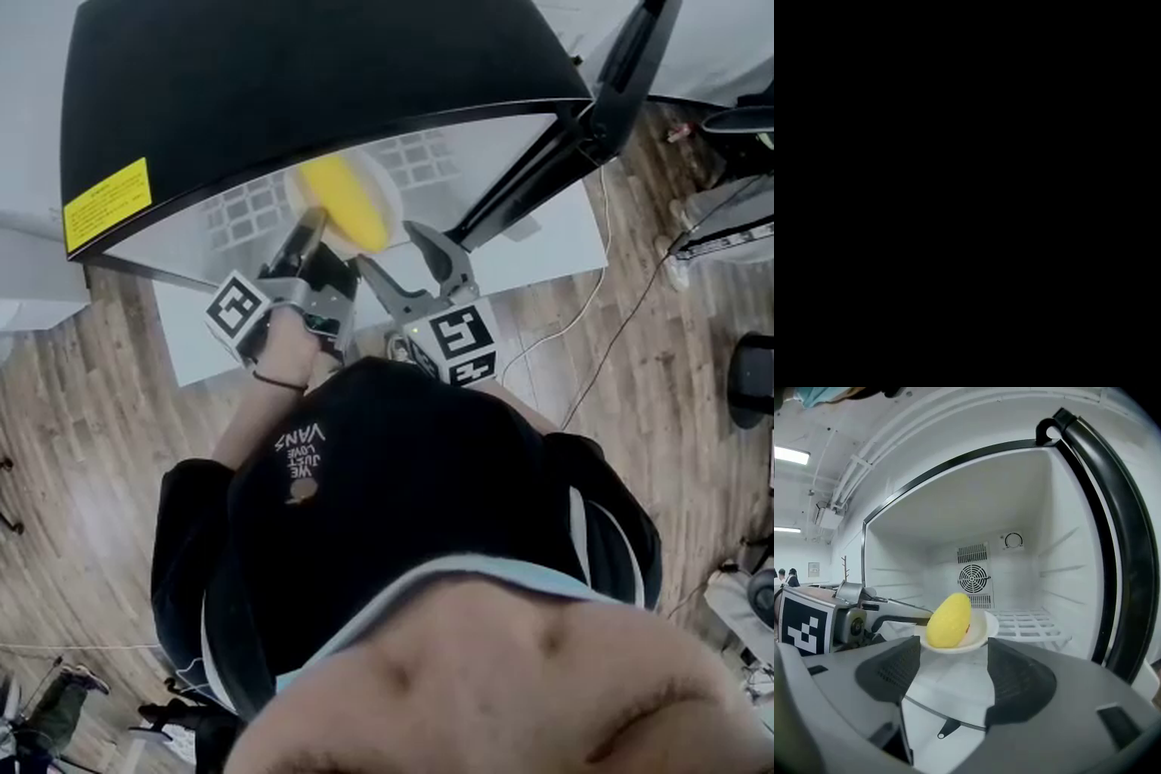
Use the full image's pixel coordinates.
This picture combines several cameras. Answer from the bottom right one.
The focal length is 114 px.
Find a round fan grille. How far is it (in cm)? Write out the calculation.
Position in the image: (974, 577)
Edges: (962, 568), (983, 588)
Size in pixels = sqrt((983 - 962)^2 + (588 - 568)^2) = 29 px
Actual size: about 8.2 cm
Depth = focal length * actual size / size in pixels = 114 * 8.2 / 29 = 32.2 cm
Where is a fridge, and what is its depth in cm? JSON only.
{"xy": [1016, 500], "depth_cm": 16.9}
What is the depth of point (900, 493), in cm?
16.2
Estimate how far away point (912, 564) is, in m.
0.342
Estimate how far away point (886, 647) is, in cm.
7.2
